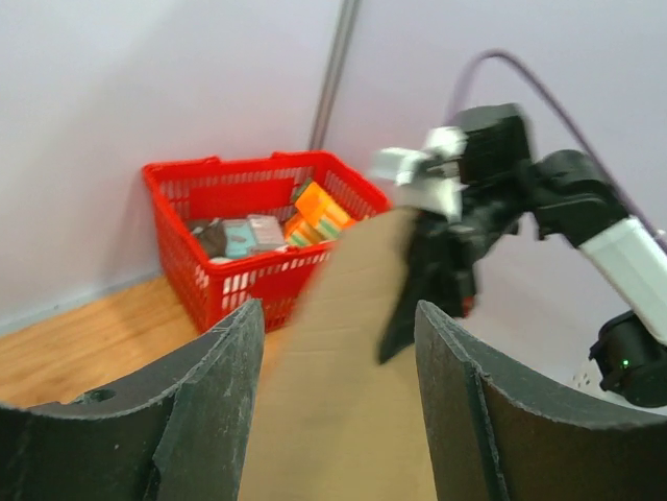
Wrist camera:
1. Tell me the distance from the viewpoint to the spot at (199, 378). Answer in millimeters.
Depth: 83 millimeters.
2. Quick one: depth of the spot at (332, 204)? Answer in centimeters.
Roughly 98.8 centimeters.
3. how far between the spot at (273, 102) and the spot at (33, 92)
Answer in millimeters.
Straight line: 463 millimeters.
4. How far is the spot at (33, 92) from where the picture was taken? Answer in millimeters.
Its depth is about 638 millimeters.
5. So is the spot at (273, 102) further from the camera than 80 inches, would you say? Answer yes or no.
no
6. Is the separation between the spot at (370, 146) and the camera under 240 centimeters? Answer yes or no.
yes
